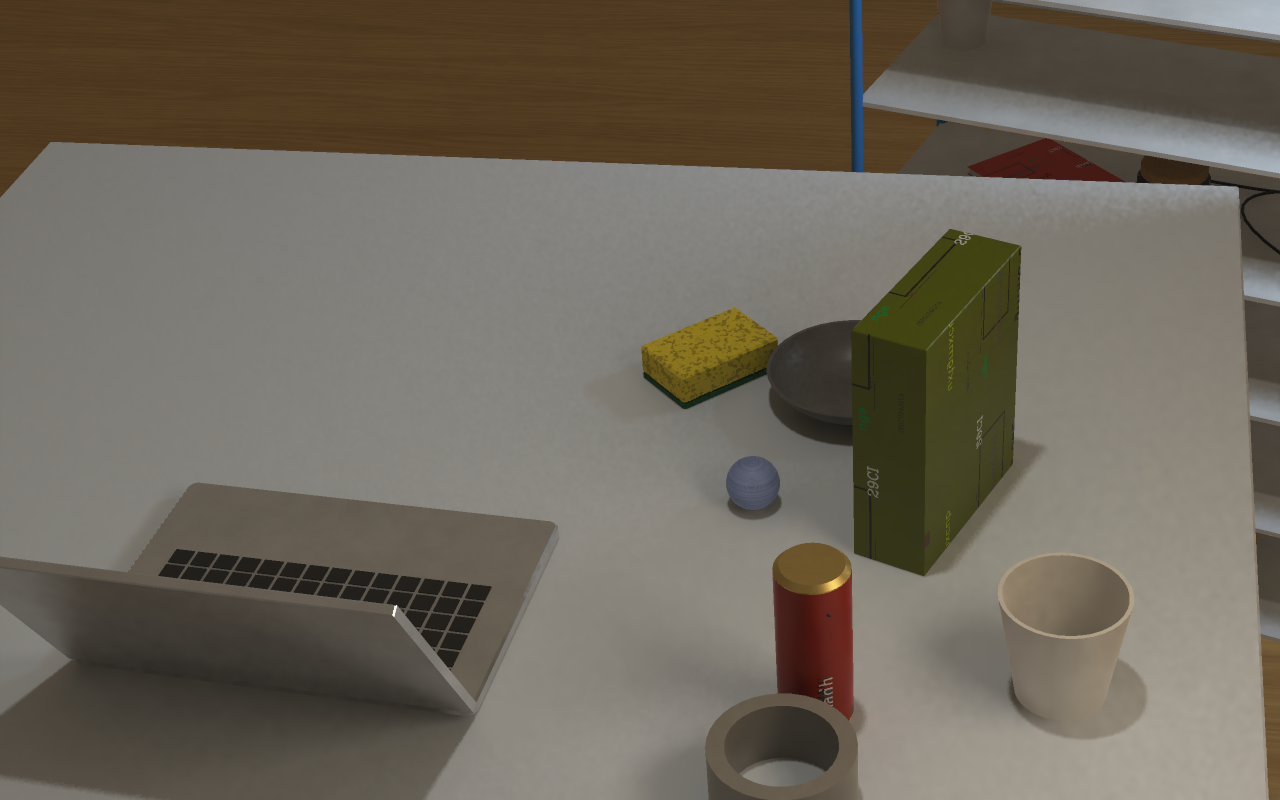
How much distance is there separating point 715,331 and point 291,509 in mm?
401

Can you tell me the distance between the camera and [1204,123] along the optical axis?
2519 mm

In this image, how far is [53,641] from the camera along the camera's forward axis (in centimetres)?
154.8

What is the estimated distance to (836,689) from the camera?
1.450 meters

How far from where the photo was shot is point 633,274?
2.000 meters

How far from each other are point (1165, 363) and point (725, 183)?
0.517 m

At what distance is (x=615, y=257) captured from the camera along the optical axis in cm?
202.8

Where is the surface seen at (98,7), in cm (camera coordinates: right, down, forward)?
(-121.2, -87.8, 474.7)

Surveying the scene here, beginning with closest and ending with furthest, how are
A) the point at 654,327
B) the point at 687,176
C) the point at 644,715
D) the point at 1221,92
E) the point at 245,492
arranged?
the point at 644,715, the point at 245,492, the point at 654,327, the point at 687,176, the point at 1221,92

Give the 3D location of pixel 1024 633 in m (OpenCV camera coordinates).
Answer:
(0.258, 0.157, 1.425)

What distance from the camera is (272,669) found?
1.502 m

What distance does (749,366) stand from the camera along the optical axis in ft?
6.000

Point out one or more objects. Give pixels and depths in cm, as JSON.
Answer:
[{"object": "laptop", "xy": [298, 635], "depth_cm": 141.1}]

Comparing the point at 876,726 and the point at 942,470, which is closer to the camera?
the point at 876,726

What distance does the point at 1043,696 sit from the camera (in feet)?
4.780

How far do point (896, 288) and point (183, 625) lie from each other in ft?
1.851

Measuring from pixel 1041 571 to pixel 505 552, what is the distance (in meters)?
0.418

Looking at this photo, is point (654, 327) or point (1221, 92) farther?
point (1221, 92)
